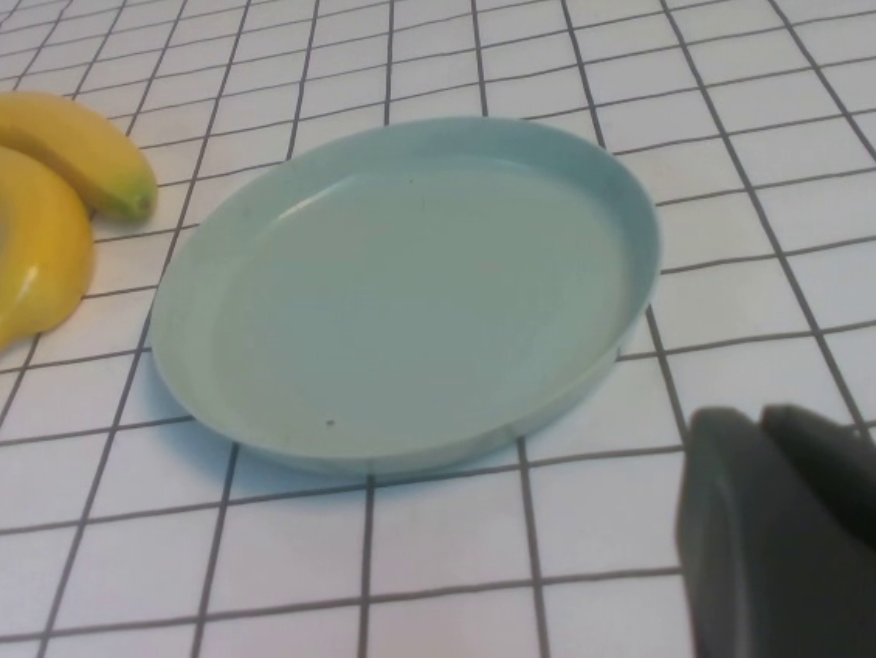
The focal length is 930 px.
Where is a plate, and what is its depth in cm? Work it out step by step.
Pixel: (419, 289)
Edge pixels: (155, 361), (657, 235)
Size in pixels = √((657 − 155)² + (361 − 235)²) = 518 px
Physical size ≈ 17.9 cm
Distance = focal length × physical size / size in pixels = 930 × 17.9 / 518 = 32.1 cm
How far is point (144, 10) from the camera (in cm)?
62.1
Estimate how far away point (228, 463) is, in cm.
30.4
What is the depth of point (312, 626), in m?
0.252
